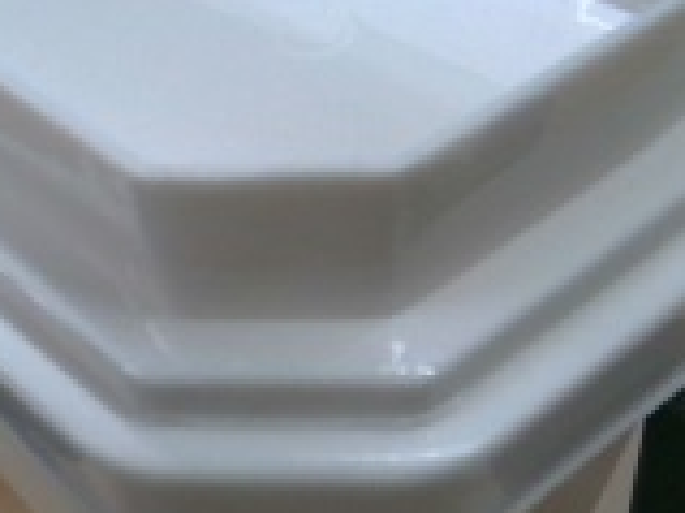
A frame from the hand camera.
Query: Checking: how far is pixel column 519, row 209 from my camera right now?
Result: approximately 7.4 centimetres
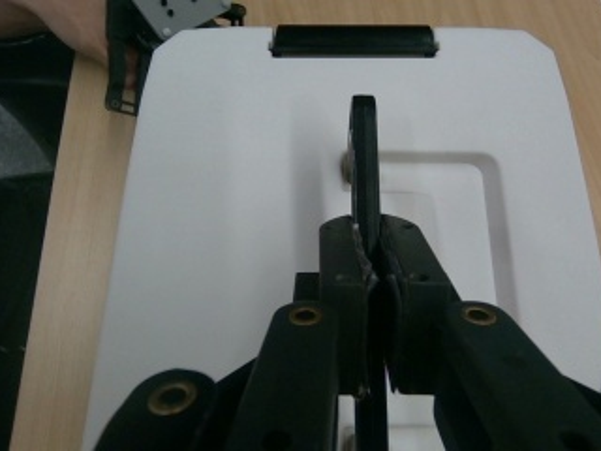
Query: Checking: how far is pixel column 121, row 89 from my camera right now?
Result: approximately 33.5 centimetres
